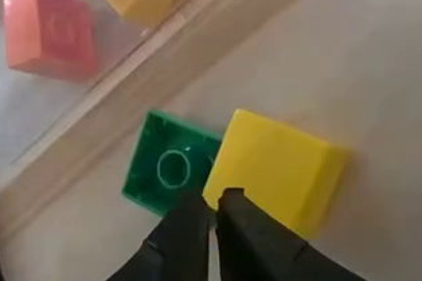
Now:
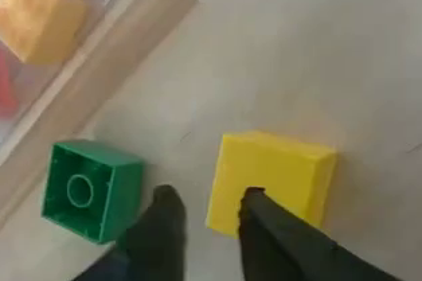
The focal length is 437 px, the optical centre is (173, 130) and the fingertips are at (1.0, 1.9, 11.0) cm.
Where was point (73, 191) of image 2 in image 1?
[164, 169]
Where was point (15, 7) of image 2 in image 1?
out of view
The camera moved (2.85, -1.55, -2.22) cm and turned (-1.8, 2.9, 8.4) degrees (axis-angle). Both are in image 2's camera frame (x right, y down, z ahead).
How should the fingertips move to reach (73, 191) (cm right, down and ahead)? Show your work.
Match in image 1: (164, 169)
Lens distortion: small
Corrected for the turn = (164, 169) rotated by (1.8, -2.9, -8.4) degrees = (147, 158)
Disparity in x = 147 - 73 = 74 px
Pixels from centre = 147 - 173 = -26 px
Depth = (focal length * move right - pixels from centre * move ahead) / disparity = (437 * 2.85 - (-26) * (-2.22)) / 74 = (1245.45 - 57.72) / 74 = 1187.73 / 74 = 16.1 cm
Right of the camera = (x - centre x) * depth / focal length = (73 - 173) * 16.1 / 437 = -3.7 cm
Down from the camera = (y - centre y) * depth / focal length = (191 - 130) * 16.1 / 437 = 2.2 cm
Offset = (right, down, depth) - fingertips = (-3.7, 2.2, 16.1) - (1.0, 1.9, 11.0) = (-4.7, 0.3, 5.1) cm
Is that point where the fingertips would close? no
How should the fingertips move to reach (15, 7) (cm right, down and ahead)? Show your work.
Match in image 1: out of view, so can't triangulate
Depth by eye ~ 17.8 cm
Right of the camera = (x - centre x) * depth / focal length = (15 - 173) * 17.8 / 437 = -6.4 cm
Down from the camera = (y - centre y) * depth / focal length = (7 - 130) * 17.8 / 437 = -5.0 cm
Offset = (right, down, depth) - fingertips = (-6.4, -5.0, 17.8) - (1.0, 1.9, 11.0) = (-7.4, -6.9, 6.8) cm
Is that point where the fingertips would close? no
